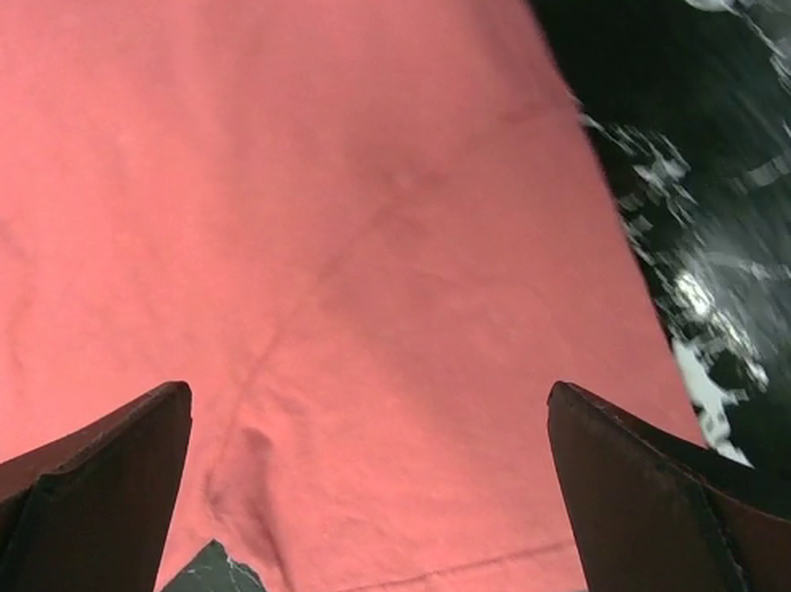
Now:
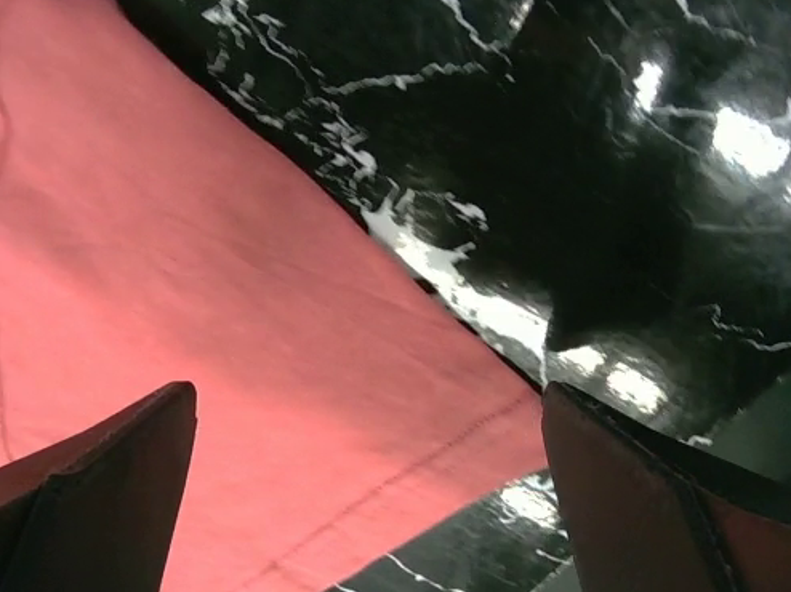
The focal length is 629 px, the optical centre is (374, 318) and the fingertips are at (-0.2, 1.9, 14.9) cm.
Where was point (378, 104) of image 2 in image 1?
[732, 279]
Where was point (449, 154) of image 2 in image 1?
[763, 329]
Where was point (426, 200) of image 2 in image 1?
[728, 352]
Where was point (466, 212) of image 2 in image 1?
[755, 372]
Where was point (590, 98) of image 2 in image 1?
out of view
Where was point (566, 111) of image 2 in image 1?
out of view
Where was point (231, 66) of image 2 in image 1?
[638, 209]
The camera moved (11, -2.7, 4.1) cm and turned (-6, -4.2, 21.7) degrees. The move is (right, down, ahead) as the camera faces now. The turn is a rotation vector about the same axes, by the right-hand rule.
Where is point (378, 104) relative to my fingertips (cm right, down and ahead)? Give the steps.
In image 1: (732, 279)
Lens distortion: small
With the camera's turn undone = (732, 279) rotated by (6, 4.2, -21.7) degrees = (748, 62)
Parallax in x = 748 - 378 = 370 px
Pixels from centre = 748 - 374 = 374 px
Depth = (focal length · move right - pixels from centre · move ahead) / parallax = (629 · 11 - 374 · 4.1) / 370 = (6919 - 1533.4) / 370 = 5385.6 / 370 = 14.6 cm
Right of the camera = (x - centre x) · depth / focal length = (378 - 374) · 14.6 / 629 = 0.1 cm
Down from the camera = (y - centre y) · depth / focal length = (104 - 318) · 14.6 / 629 = -5.0 cm
Offset = (right, down, depth) - fingertips = (0.1, -5.0, 14.6) - (-0.2, 1.9, 14.9) = (0.3, -6.9, -0.3) cm
Between the fingers? no
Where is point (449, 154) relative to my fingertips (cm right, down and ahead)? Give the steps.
In image 1: (763, 329)
Lens distortion: small
With the camera's turn undone = (763, 329) rotated by (6, 4.2, -21.7) degrees = (798, 100)
Parallax in x = 798 - 449 = 349 px
Pixels from centre = 798 - 374 = 424 px
Depth = (focal length · move right - pixels from centre · move ahead) / parallax = (629 · 11 - 424 · 4.1) / 349 = (6919 - 1738.4) / 349 = 5180.6 / 349 = 14.8 cm
Right of the camera = (x - centre x) · depth / focal length = (449 - 374) · 14.8 / 629 = 1.8 cm
Down from the camera = (y - centre y) · depth / focal length = (154 - 318) · 14.8 / 629 = -3.9 cm
Offset = (right, down, depth) - fingertips = (1.8, -3.9, 14.8) - (-0.2, 1.9, 14.9) = (2.0, -5.8, -0.1) cm
Between the fingers? no
